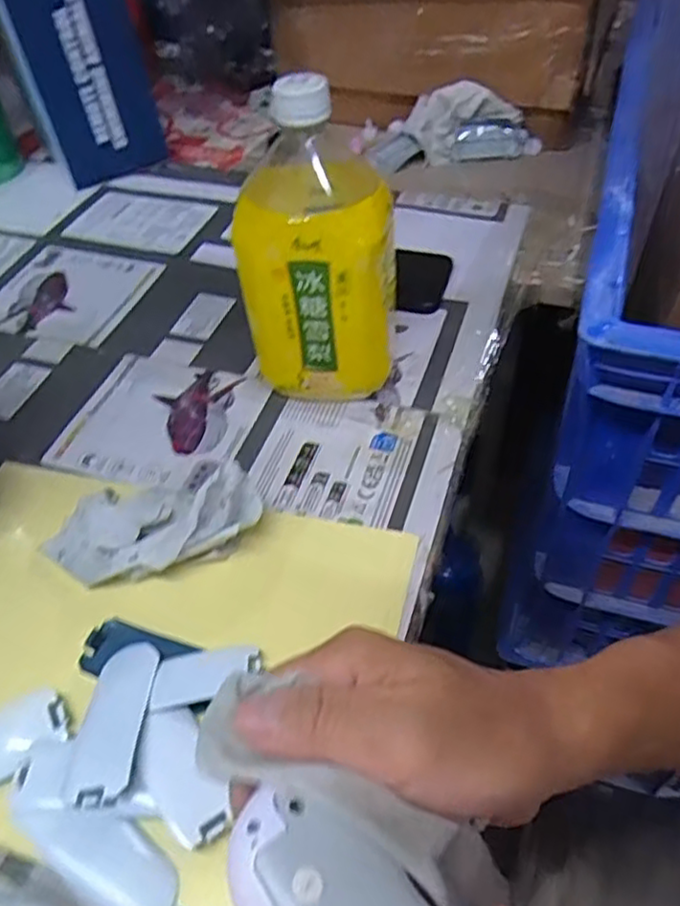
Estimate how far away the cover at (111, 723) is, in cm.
33.0
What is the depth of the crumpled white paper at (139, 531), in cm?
40.1
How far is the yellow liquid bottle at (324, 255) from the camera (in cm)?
44.4
